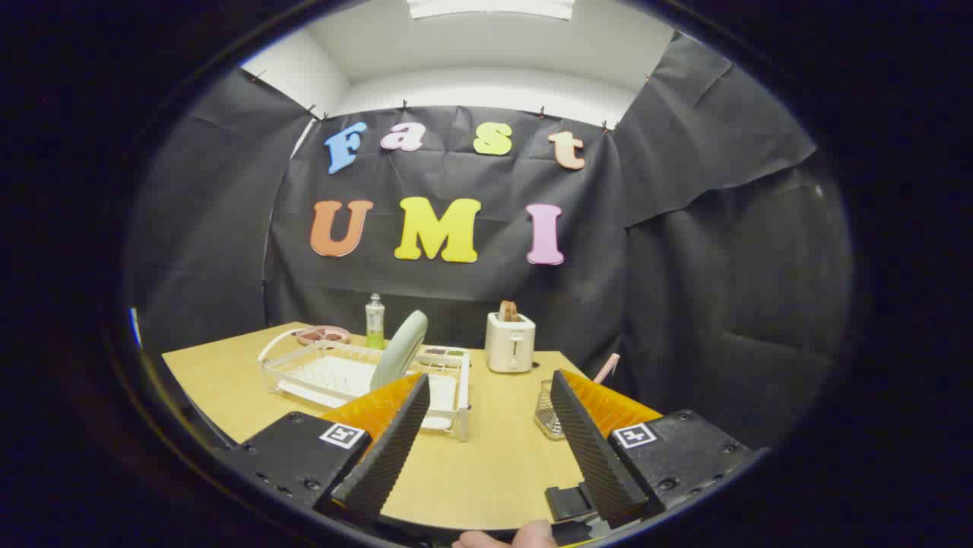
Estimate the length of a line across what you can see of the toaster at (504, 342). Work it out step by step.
Real size ≈ 13.9 cm
Endpoints: (485, 341), (534, 344)
Size in pixels = √((534 - 485)² + (344 - 341)²) = 49 px
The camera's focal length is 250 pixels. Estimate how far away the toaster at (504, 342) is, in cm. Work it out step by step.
Depth = focal length · real size / size in pixels = 250 · 13.9 / 49 = 70.9 cm
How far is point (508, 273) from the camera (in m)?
1.010
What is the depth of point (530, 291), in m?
1.020
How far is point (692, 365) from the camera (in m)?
0.510
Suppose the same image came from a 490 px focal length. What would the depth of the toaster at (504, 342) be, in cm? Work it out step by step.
Depth = focal length · real size / size in pixels = 490 · 13.9 / 49 = 139.0 cm
